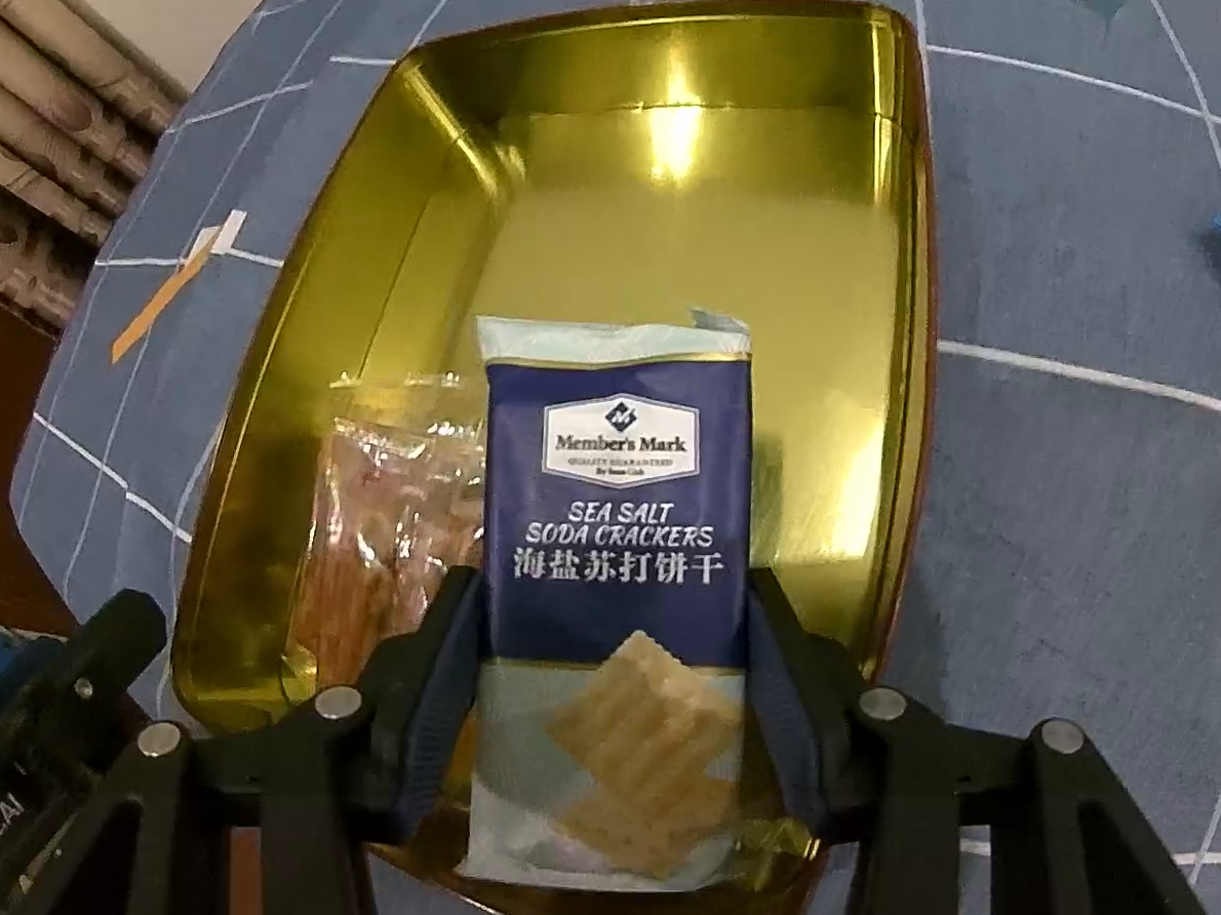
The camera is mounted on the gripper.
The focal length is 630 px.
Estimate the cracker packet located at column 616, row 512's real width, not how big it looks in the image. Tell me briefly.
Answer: About 1.8 inches across.
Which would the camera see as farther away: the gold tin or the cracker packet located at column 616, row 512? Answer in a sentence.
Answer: The gold tin is deeper.
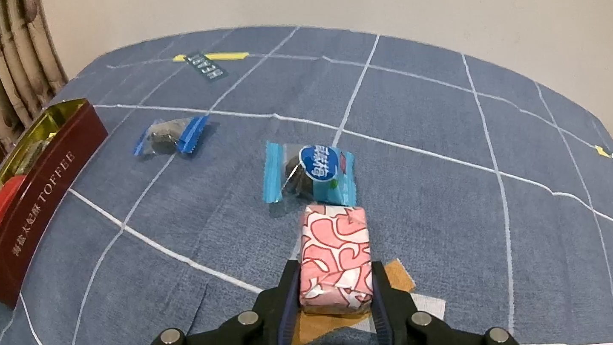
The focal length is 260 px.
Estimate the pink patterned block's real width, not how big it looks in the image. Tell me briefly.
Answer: About 1.2 inches across.
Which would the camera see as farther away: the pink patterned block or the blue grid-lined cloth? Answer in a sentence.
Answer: The blue grid-lined cloth is deeper.
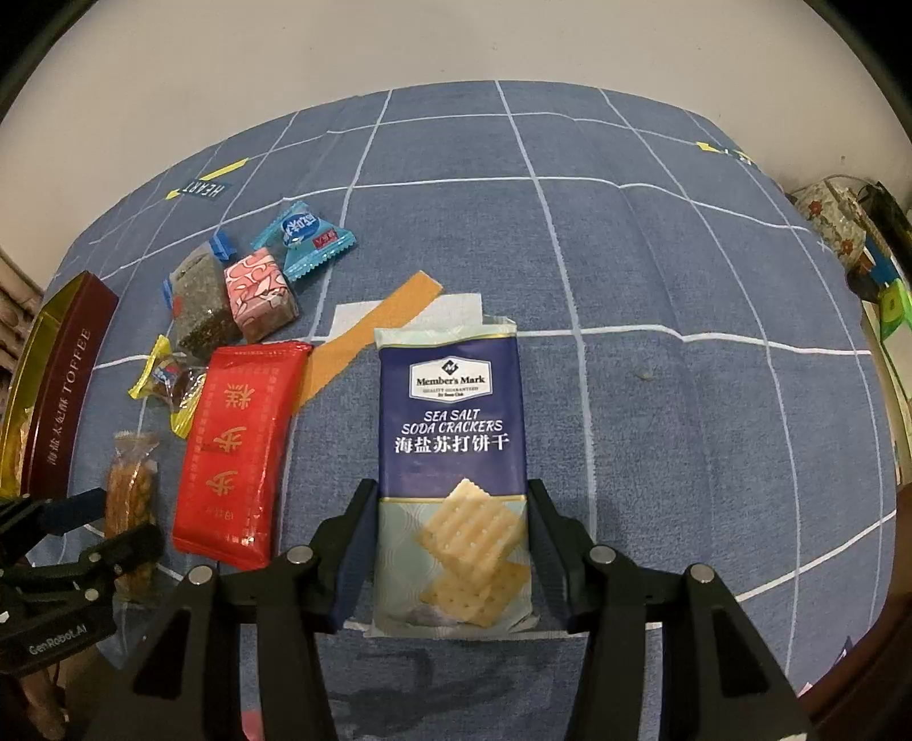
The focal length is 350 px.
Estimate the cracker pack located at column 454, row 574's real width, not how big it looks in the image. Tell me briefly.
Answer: About 1.9 inches across.
